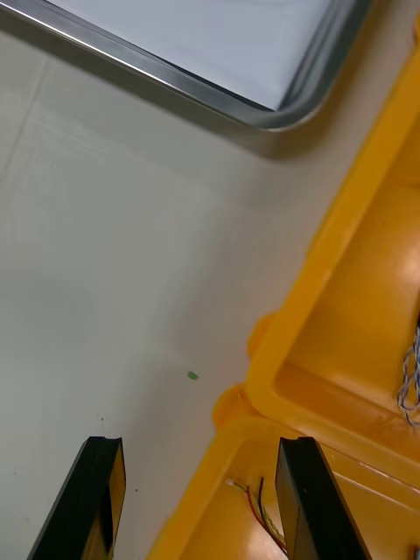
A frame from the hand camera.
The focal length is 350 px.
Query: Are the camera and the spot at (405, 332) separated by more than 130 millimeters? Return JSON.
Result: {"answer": true}
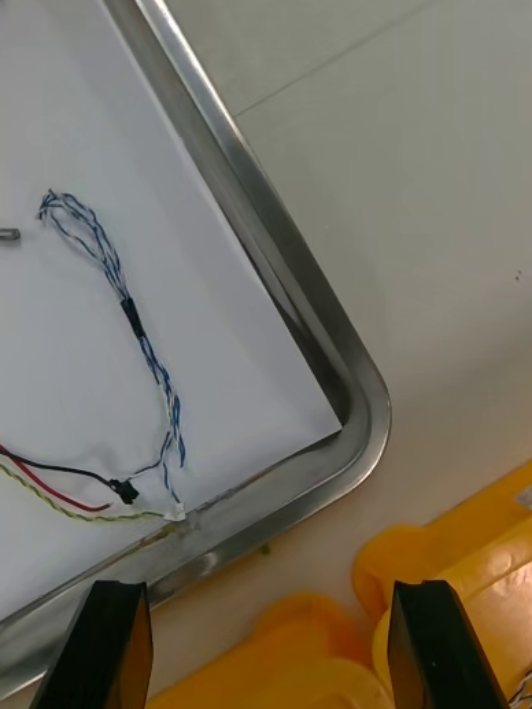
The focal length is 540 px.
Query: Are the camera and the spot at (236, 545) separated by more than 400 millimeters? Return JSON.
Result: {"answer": false}
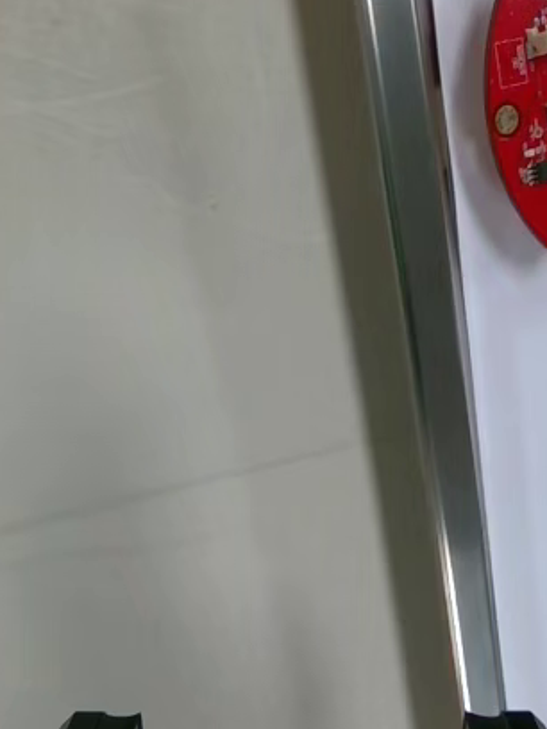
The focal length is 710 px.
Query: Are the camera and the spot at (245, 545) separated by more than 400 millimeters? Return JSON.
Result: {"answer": false}
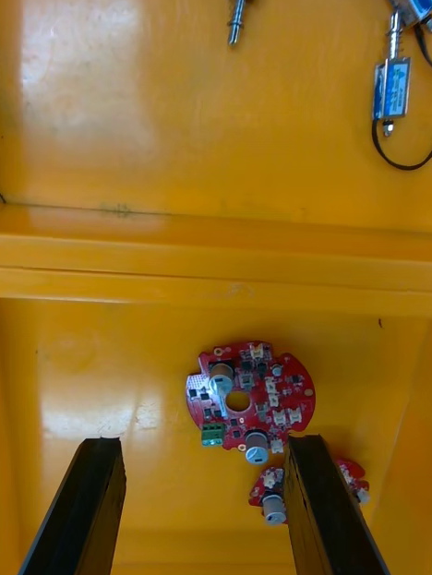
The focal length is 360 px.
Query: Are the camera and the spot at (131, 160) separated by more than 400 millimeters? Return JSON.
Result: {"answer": false}
